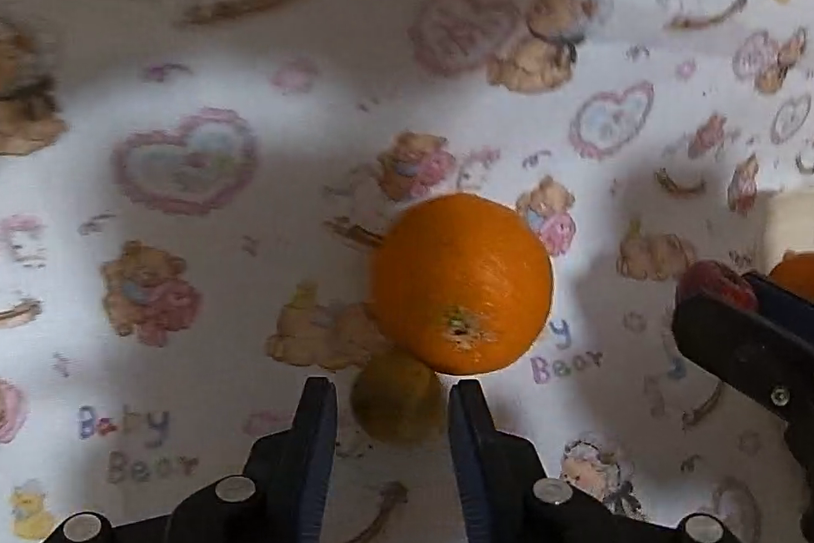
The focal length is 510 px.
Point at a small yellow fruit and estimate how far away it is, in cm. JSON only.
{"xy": [397, 409], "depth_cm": 12.7}
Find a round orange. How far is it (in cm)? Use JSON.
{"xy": [463, 284], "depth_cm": 12.6}
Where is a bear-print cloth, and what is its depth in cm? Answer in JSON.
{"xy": [190, 288], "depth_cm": 14.2}
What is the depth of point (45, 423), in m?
0.126
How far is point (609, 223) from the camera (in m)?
0.186
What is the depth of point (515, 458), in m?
0.089
